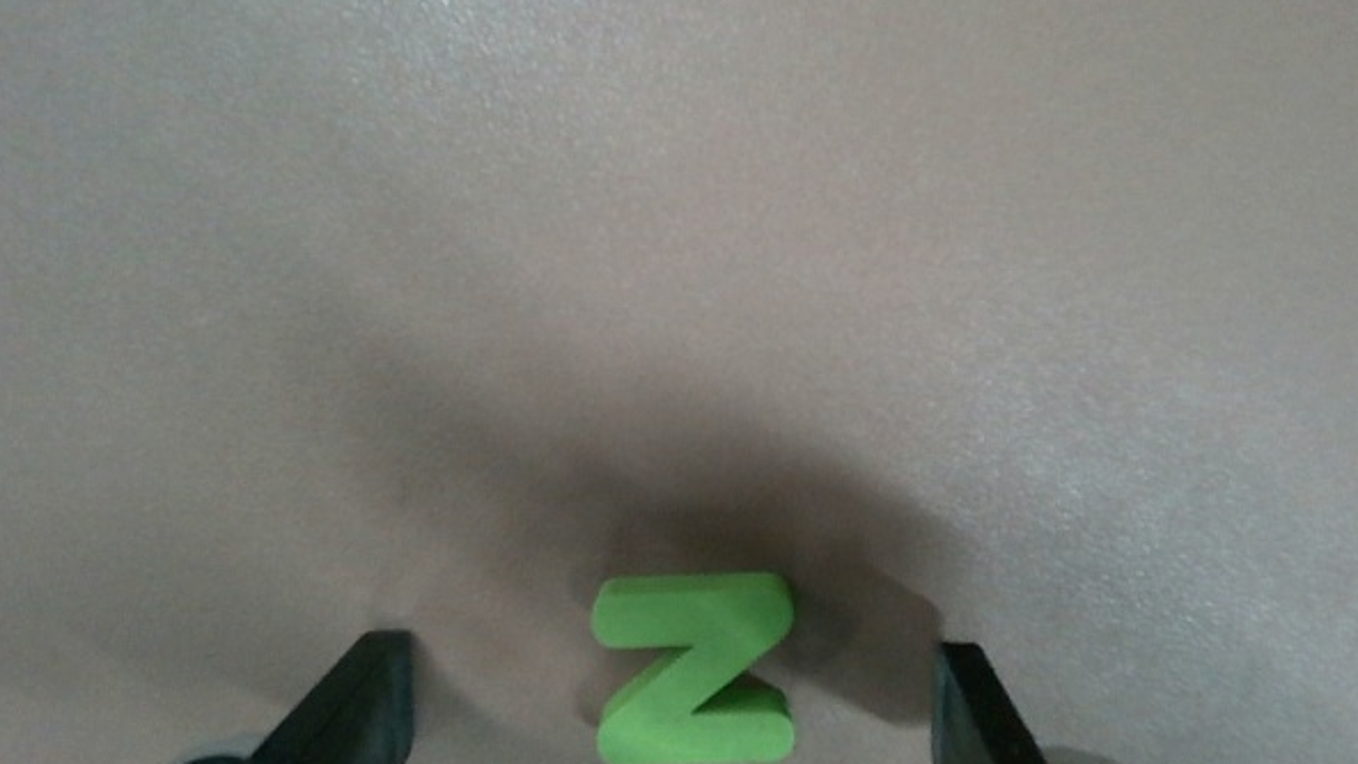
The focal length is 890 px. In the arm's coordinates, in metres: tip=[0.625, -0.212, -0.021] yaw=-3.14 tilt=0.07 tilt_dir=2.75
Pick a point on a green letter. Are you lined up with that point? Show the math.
Green letter: pixel (684, 714)
Going straight down, the gripper lands at: (674, 683)
Offset right in the image ≈ 0.002 m
Offset up in the image ≈ 0.006 m, ignoring height (the point only appears below the landing spot because of the viewpoint)
Image right, in the arm's axes = (cos(yaw), sin(yaw)) = (cos(-3.14), sin(-3.14)) = (-1.000, -0.002)
Image up, in the arm's axes = (-sin(yaw), cos(yaw)) = (0.002, -1.000)
Move = offset right × image right + offset up × image up = 0.002 × (-1.000, -0.002) + 0.006 × (0.002, -1.000) = (-0.002, -0.006) m
New position = tip + move = (0.625, -0.212) + (-0.002, -0.006) = (0.623, -0.218) m
Distance to move = √((-0.002)² + (-0.006)²) = 0.006 m
Lined up (within 0.02 m)? 0.006 < 0.02, so yes
